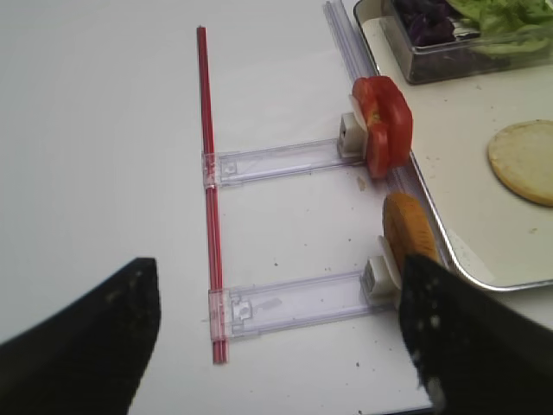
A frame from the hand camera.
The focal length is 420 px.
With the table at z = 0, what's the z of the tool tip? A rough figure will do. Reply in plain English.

The fingertips are 211 millimetres off the table.

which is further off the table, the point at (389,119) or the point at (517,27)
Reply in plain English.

Of the point at (389,119) and the point at (517,27), the point at (389,119) is higher.

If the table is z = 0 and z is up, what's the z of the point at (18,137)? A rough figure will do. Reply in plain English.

The point at (18,137) is 0 millimetres above the table.

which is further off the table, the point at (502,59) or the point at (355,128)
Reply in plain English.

Of the point at (502,59) and the point at (355,128), the point at (355,128) is higher.

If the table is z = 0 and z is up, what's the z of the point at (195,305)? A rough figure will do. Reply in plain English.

Measured up from the table, the point at (195,305) is at 0 millimetres.

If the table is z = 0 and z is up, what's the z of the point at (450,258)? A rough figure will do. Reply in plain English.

The point at (450,258) is 22 millimetres above the table.

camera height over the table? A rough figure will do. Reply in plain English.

The camera is 328 millimetres above the table.

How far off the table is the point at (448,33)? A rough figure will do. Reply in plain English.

The point at (448,33) is 26 millimetres above the table.

